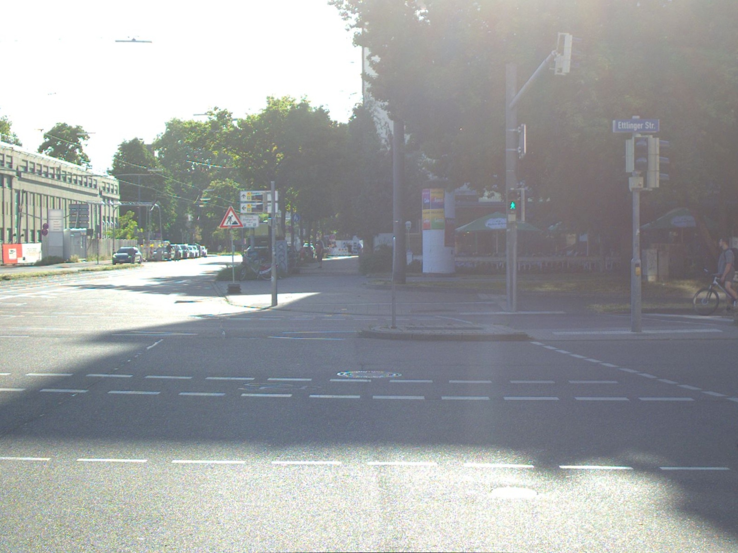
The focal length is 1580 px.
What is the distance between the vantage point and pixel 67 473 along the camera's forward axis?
35.5 ft

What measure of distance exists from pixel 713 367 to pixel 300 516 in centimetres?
1147

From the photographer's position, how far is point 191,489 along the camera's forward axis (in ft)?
33.9

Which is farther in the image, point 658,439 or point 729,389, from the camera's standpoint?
point 729,389

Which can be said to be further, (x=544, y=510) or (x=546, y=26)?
(x=546, y=26)

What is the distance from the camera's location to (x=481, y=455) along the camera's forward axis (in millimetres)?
12133

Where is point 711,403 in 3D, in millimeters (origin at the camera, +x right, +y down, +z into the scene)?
(3508, 1298, 16196)

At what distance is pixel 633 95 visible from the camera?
43.3 meters

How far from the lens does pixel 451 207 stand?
66299 mm

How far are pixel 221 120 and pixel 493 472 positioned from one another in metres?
68.2

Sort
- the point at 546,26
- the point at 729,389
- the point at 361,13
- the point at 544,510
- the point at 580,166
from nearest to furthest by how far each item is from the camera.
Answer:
1. the point at 544,510
2. the point at 729,389
3. the point at 546,26
4. the point at 580,166
5. the point at 361,13

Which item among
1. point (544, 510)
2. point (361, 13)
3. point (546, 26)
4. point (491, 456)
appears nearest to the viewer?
point (544, 510)

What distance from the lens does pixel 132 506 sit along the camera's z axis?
9476 millimetres

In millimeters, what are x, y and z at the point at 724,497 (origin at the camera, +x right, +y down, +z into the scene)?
(2318, 1429, 10290)

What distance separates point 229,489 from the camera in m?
10.2

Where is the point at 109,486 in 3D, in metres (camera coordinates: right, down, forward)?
(-1.69, 1.36, 10.29)

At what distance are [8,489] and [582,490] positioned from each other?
373 centimetres

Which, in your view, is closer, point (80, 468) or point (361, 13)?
point (80, 468)

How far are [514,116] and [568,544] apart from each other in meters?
37.3

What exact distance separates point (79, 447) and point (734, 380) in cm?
909

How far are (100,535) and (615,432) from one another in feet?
20.6

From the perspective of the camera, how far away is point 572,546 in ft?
27.8

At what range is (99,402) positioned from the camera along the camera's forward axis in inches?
607
